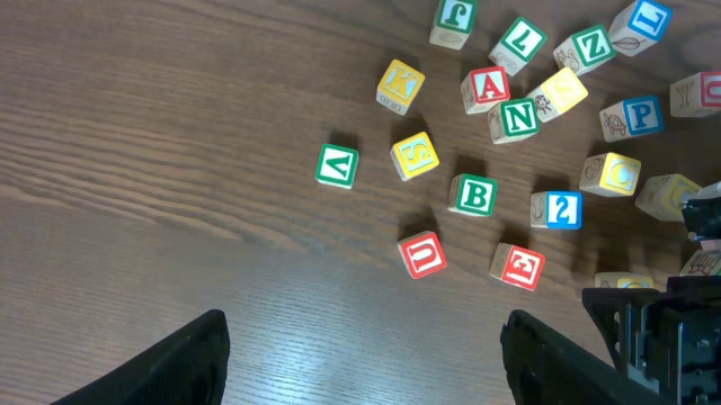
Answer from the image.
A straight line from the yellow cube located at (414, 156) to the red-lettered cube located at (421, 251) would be 0.077 metres long.
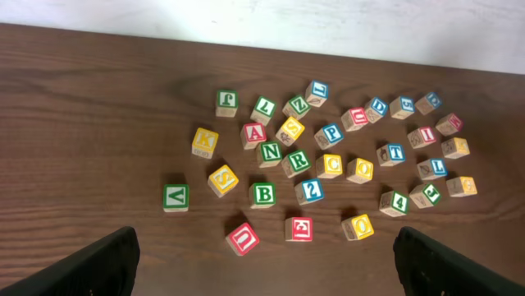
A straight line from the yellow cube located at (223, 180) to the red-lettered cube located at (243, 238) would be 0.079 metres long.
